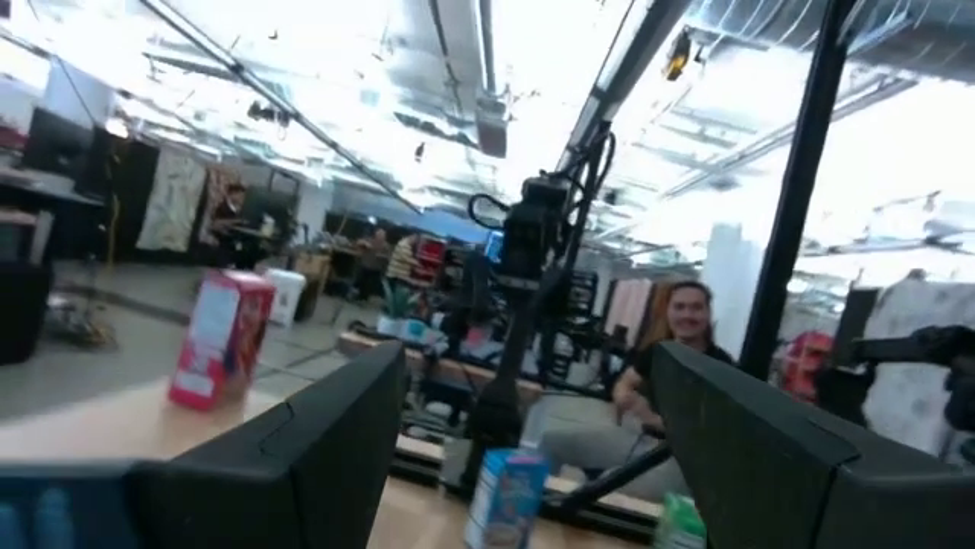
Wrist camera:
Prompt: If the hand sits mid-frame, which side of it, right or left, has more room to spare because of the green cereal box at (681, 513)?
Response: left

Prompt: Want the green cereal box at (681, 513) farther from the image centre? Push it from which side, right or left?
Response: left

Prompt: Were the photo reflected across its vertical midline, where would the red box at (229, 322) end up, right or left?
Response: right

